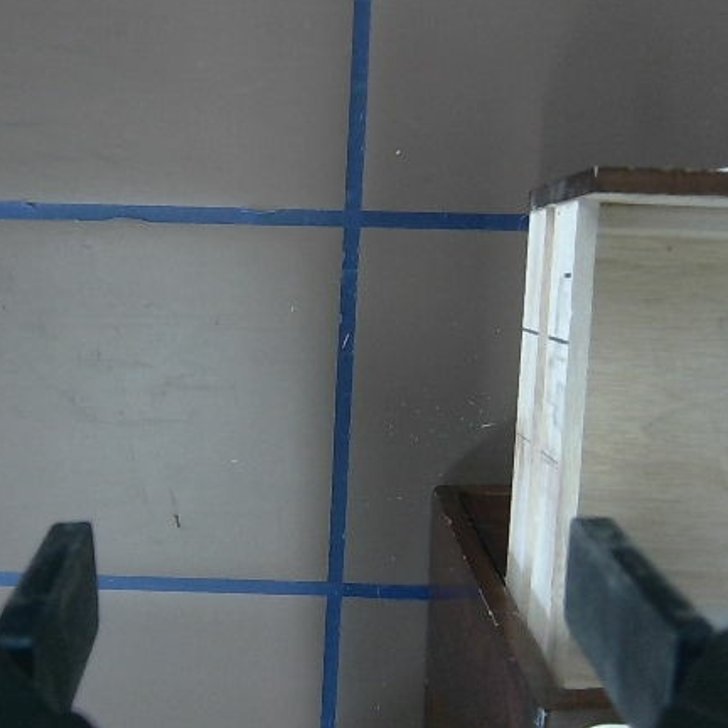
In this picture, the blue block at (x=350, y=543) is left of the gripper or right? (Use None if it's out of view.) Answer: None
